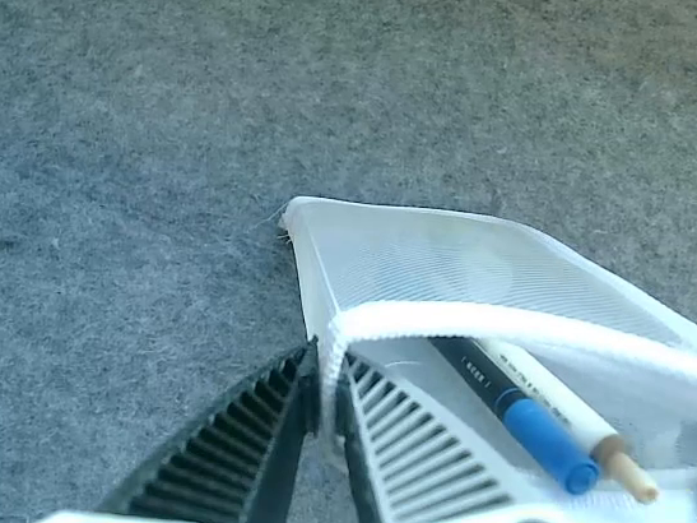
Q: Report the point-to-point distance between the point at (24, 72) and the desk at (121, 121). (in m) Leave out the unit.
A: 0.061
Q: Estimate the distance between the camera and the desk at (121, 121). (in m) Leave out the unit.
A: 0.319
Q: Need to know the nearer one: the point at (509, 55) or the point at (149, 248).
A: point at (149, 248)
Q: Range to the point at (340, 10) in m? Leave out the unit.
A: 0.359
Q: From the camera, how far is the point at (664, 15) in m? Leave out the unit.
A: 0.388
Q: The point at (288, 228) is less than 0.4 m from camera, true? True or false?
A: true
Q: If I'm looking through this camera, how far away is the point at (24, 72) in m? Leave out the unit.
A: 0.321
